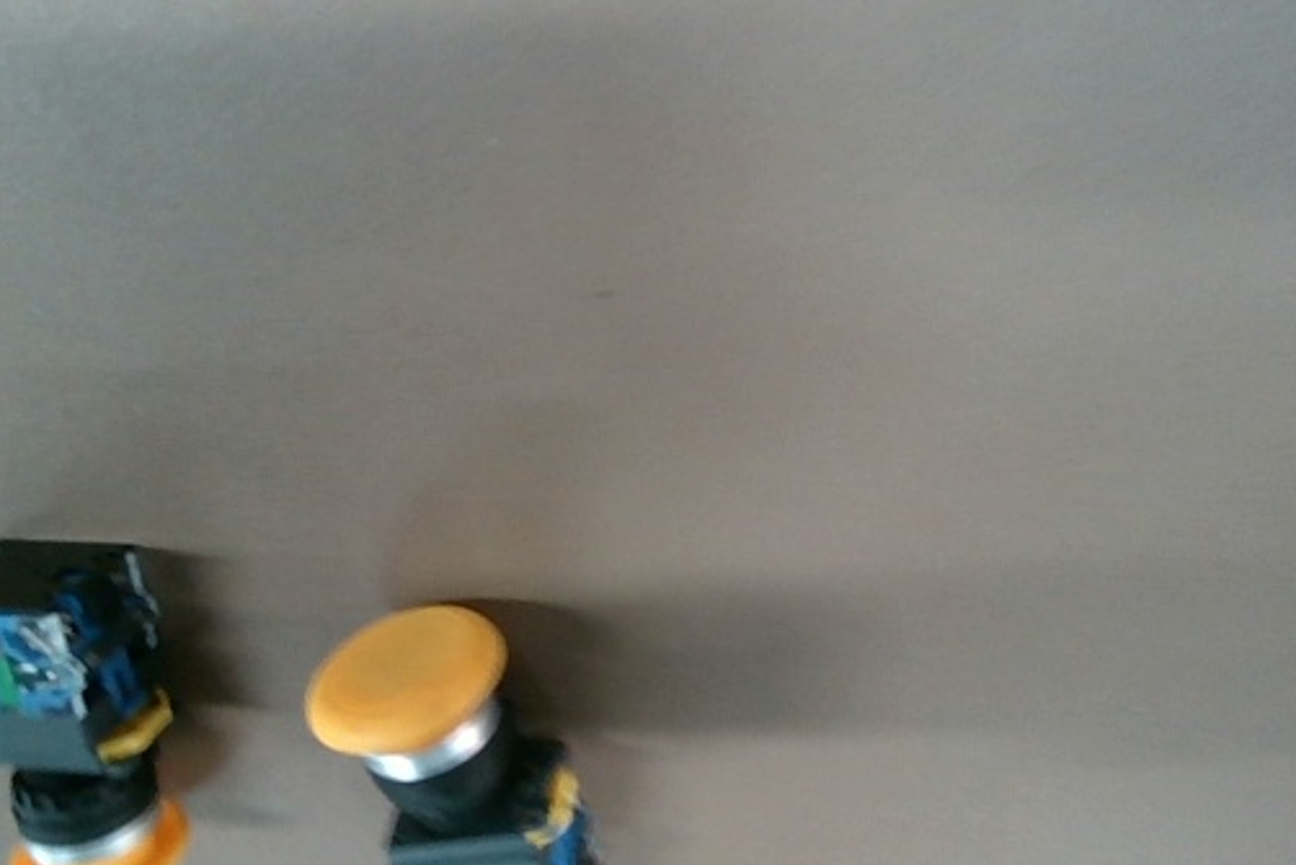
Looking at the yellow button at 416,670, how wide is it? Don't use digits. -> four centimetres
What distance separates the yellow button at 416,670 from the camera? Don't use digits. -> nineteen centimetres
